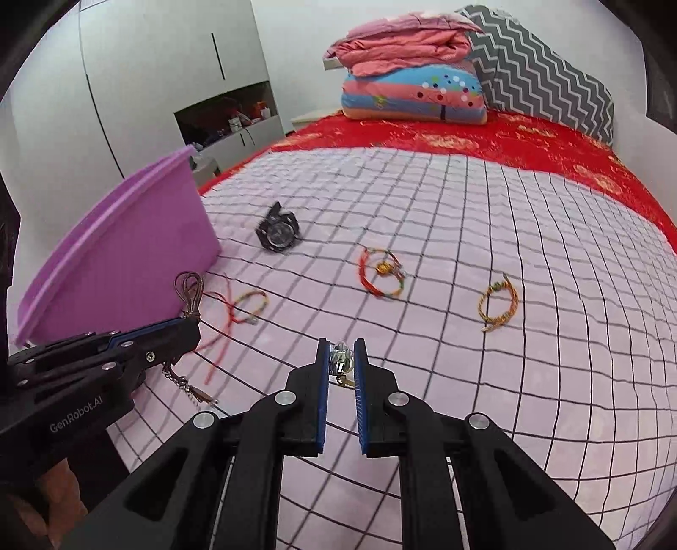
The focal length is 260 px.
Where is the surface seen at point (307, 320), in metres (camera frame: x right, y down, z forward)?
(-0.036, 0.035, 0.286)

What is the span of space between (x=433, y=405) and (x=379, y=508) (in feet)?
0.324

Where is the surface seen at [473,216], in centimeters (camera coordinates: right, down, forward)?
(21.6, -11.7, 37.4)

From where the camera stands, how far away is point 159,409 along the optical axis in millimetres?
222

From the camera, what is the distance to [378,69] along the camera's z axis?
766 mm

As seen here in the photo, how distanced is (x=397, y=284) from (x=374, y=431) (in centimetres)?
24.2

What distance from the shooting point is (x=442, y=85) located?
0.711 meters

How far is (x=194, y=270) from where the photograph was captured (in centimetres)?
34.5

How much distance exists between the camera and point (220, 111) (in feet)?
5.675

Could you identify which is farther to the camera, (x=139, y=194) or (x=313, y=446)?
(x=139, y=194)

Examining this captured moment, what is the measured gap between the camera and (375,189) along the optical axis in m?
0.469

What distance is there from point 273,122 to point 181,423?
2.443 metres

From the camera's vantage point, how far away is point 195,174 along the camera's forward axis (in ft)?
3.724

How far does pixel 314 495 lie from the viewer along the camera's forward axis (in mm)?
159

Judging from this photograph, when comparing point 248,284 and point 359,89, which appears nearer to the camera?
point 248,284

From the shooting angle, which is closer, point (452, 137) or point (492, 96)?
point (452, 137)

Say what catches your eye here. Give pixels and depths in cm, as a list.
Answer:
- small silver metal trinket (339,358): 11.3 cm

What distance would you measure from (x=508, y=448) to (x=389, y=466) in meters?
0.151
